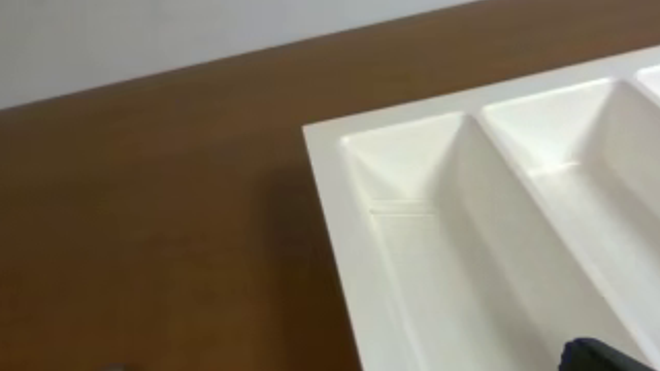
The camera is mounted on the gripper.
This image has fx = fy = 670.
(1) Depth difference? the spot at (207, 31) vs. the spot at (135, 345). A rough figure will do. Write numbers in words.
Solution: twenty-five centimetres
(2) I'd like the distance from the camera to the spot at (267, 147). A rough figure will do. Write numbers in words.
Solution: forty-seven centimetres
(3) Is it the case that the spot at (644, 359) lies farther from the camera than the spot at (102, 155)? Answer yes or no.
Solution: no
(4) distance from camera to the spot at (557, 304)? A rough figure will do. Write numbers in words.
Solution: thirty centimetres
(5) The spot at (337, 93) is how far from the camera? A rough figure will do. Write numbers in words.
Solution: fifty-two centimetres
